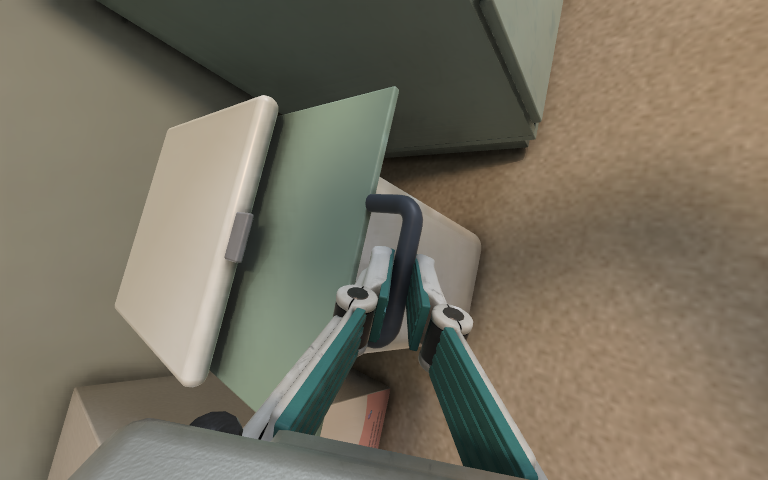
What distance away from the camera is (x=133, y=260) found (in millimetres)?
376

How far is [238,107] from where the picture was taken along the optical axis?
281 mm

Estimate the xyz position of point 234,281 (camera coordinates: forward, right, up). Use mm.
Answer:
(279, -136, -38)

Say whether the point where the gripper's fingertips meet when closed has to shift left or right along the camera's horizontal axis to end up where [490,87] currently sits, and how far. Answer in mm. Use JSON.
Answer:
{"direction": "right", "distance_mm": 151}

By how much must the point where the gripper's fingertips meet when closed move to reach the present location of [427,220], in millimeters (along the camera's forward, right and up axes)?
(310, 60, 54)

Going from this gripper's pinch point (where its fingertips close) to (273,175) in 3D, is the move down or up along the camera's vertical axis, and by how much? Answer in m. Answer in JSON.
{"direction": "up", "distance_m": 0.081}

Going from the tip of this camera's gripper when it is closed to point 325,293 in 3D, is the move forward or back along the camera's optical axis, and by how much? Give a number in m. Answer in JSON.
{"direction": "forward", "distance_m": 0.033}

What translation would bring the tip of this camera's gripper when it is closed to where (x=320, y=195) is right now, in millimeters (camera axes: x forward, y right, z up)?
(59, -56, 56)

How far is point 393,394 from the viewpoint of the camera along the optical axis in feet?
2.378

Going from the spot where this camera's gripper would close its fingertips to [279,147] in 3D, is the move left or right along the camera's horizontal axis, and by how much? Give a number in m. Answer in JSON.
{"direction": "left", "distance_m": 0.104}

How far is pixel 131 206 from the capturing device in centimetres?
53.1

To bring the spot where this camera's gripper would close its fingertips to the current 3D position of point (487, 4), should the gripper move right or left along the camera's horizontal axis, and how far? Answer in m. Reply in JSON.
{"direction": "right", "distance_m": 0.105}

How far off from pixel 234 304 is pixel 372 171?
17.5 centimetres

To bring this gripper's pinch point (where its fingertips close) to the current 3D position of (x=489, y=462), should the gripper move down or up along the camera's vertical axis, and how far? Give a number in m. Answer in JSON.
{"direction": "down", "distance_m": 0.034}

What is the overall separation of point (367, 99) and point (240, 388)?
239mm

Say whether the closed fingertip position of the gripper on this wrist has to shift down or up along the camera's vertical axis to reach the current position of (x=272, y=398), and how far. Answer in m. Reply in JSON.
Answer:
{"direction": "down", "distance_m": 0.018}

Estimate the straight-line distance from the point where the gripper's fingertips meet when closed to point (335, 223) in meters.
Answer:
0.069

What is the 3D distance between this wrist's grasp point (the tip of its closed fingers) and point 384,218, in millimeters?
232

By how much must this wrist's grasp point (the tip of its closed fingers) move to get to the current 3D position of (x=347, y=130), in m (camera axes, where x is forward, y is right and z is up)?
(0.056, -0.036, 0.104)

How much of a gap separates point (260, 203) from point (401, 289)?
6.95 inches
